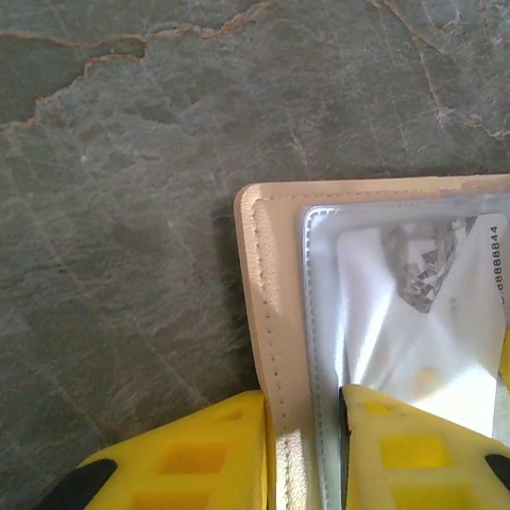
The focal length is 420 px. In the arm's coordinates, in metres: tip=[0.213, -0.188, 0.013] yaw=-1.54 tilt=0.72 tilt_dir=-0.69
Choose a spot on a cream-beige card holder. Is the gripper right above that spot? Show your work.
Cream-beige card holder: pixel (262, 298)
Where the gripper would land: (310, 410)
Gap right in the picture ≈ -0.012 m
Gap up in the picture ≈ 0.025 m
Picture right, in the arm's axes = (cos(yaw), sin(yaw)) = (cos(-1.54), sin(-1.54)) = (0.031, -1.000)
Picture up, in the arm's axes = (-sin(yaw), cos(yaw)) = (1.000, 0.031)
Move = gap right × picture right + gap up × picture up = -0.012 × (0.031, -1.000) + 0.025 × (1.000, 0.031) = (0.025, 0.013) m
New position = tip + move = (0.213, -0.188) + (0.025, 0.013) = (0.238, -0.175) m
Distance to move = √(0.025² + 0.013²) = 0.028 m
Lined up (within 0.02 m)? 0.028 ≥ 0.02, so no
